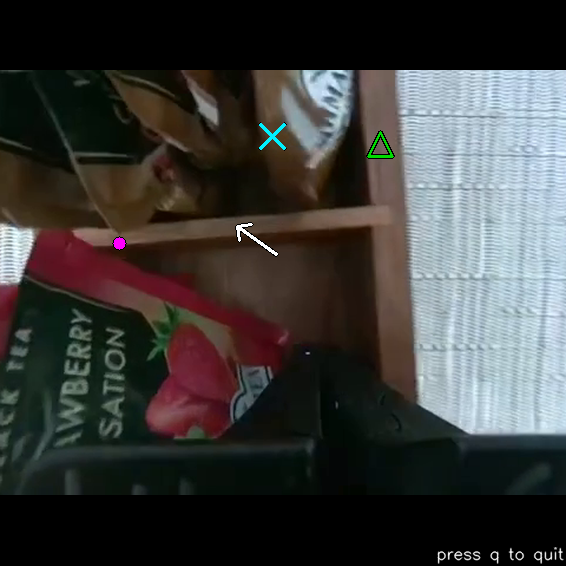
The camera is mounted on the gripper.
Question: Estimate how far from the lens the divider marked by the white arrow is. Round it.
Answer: 8 cm

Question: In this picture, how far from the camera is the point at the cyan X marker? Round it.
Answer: 7 cm

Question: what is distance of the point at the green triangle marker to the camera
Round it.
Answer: 8 cm

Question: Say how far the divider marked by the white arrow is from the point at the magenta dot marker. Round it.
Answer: 3 cm

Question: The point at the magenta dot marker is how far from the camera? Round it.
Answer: 9 cm

